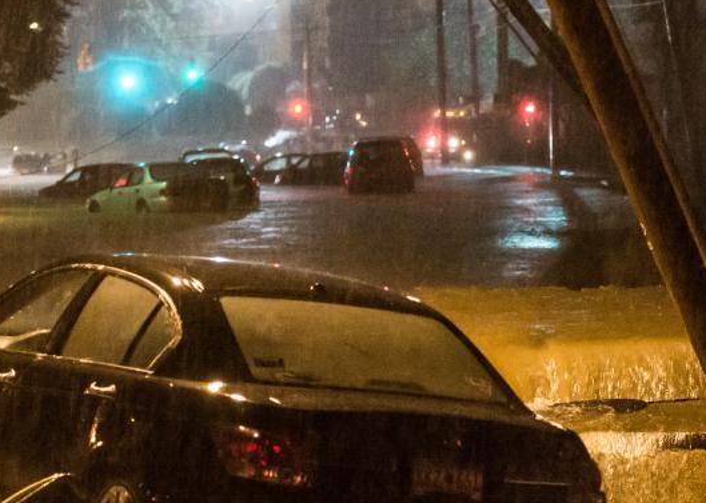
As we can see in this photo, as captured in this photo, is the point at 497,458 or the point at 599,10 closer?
the point at 497,458

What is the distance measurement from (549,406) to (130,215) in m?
30.0

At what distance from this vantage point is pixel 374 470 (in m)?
5.32

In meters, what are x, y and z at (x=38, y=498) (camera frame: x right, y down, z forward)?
(-1.13, 0.89, 5.76)

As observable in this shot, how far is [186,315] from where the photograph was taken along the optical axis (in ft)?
19.5

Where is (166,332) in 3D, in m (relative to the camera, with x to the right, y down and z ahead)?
(-0.71, 0.31, 6.00)

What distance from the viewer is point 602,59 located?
22.2 ft

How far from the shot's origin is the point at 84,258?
22.9 ft

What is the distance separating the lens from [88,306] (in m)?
6.75

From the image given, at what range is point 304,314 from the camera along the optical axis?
6305 millimetres

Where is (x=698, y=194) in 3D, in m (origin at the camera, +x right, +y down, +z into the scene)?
(6.03, -0.99, 26.58)

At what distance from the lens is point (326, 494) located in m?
5.28

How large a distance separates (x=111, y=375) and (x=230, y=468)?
0.91 meters

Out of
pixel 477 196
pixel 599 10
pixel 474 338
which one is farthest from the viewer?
pixel 477 196

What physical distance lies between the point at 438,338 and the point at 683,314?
118cm

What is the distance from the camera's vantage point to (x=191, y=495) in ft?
17.6

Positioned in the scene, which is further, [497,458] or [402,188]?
[402,188]

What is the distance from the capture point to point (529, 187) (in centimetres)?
4866

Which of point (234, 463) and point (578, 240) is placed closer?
point (234, 463)

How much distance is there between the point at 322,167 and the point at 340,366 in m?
48.5

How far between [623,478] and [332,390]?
11.8 ft

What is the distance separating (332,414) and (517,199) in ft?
119

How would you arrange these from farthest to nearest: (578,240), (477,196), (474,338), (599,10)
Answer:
(477,196)
(578,240)
(474,338)
(599,10)
